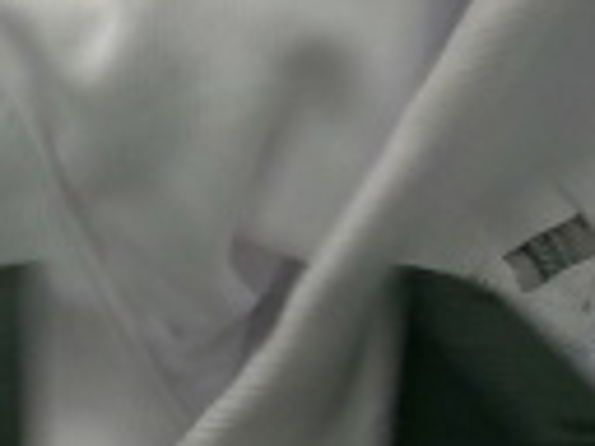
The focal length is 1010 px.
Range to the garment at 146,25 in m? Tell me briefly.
Estimated at 0.09 meters.
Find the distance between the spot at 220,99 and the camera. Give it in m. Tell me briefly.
The camera is 0.10 meters from the spot at 220,99.
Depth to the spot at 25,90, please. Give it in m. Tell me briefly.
Its depth is about 0.09 meters.
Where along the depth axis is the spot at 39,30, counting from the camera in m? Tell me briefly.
0.09 meters, roughly.
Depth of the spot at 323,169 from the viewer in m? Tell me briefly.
Close to 0.10 meters.
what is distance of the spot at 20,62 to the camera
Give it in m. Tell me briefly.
0.09 meters or so.
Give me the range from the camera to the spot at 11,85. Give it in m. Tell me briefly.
Somewhere near 0.09 meters.
